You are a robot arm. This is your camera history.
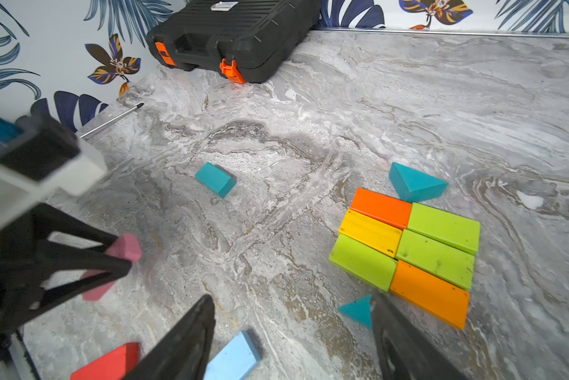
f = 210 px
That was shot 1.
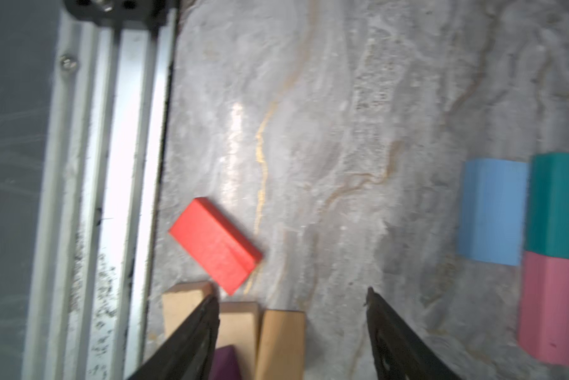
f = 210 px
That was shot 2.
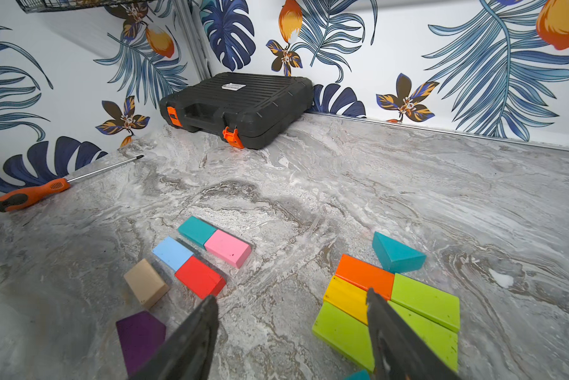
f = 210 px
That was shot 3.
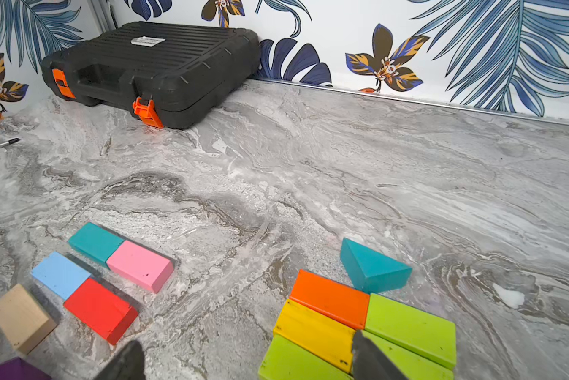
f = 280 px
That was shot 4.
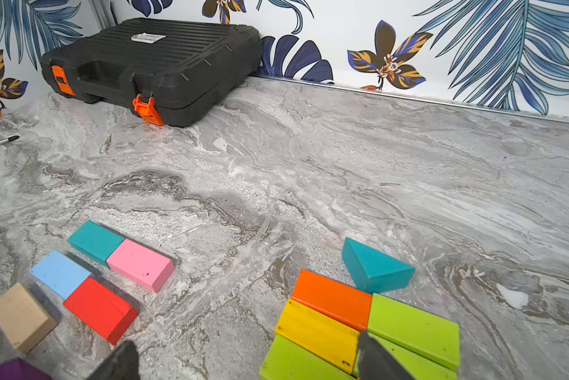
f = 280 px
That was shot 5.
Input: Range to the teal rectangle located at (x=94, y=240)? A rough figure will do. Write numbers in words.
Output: Thirty centimetres
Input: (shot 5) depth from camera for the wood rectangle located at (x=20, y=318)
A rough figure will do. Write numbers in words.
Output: Twenty-five centimetres
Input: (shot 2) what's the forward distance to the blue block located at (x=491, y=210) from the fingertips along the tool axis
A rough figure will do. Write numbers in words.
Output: Five centimetres
